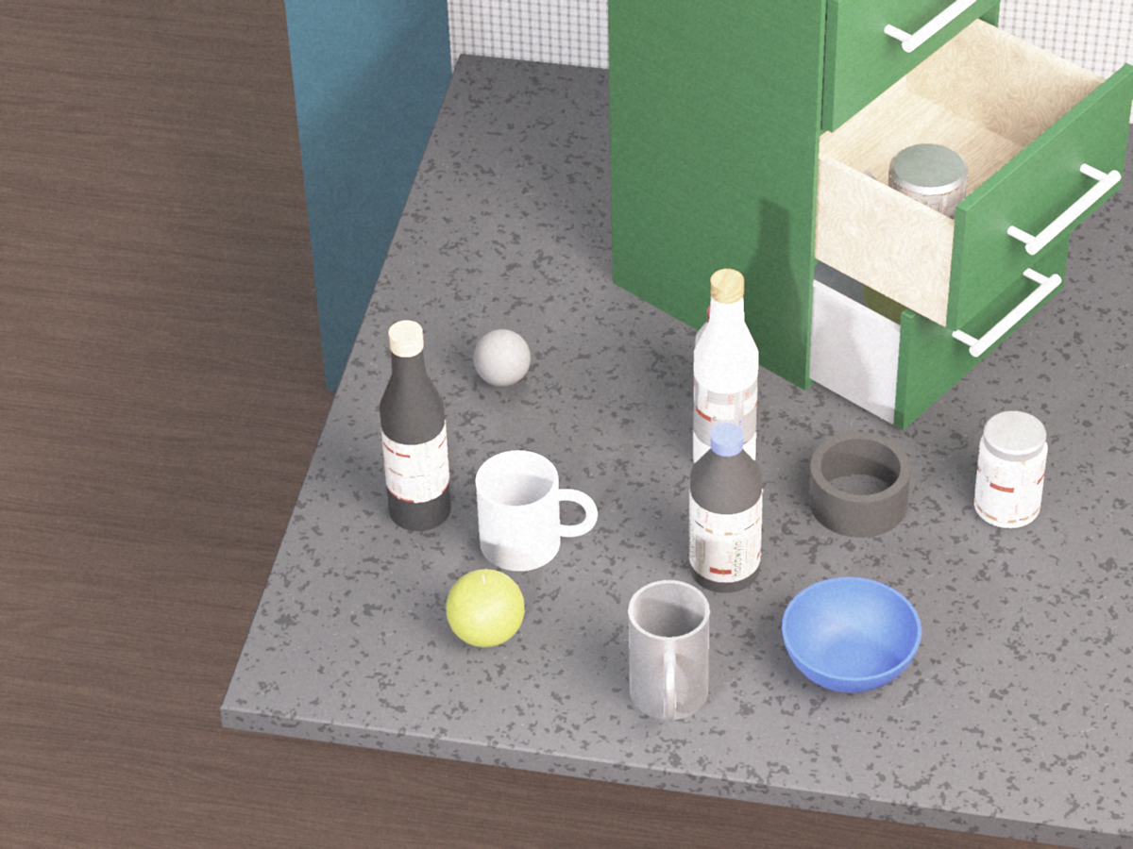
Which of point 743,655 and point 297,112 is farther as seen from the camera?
point 297,112

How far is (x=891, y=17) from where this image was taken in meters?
2.809

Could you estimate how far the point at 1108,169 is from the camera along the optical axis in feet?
9.716

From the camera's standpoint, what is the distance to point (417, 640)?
282.5cm

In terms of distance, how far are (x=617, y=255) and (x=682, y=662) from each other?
589 mm

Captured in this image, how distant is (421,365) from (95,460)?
4.847 ft

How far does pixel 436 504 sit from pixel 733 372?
30.9cm

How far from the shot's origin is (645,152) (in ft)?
9.891

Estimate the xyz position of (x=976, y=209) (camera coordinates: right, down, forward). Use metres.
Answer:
(0.371, -0.194, 2.773)

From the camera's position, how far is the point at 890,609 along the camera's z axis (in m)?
2.798

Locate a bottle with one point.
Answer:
(414, 437)

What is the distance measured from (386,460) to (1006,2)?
889 mm

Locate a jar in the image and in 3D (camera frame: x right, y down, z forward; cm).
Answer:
(1010, 469), at (41.3, 4.2, 284.9)

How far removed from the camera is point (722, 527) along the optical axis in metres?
2.797

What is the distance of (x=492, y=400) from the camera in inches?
120.18

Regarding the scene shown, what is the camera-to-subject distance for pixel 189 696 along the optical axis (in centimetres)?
387.8

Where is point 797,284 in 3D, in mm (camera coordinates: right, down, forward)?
(224, -136, 2966)

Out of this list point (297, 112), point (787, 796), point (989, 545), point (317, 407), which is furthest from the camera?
point (317, 407)

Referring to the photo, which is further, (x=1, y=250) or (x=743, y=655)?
(x=1, y=250)
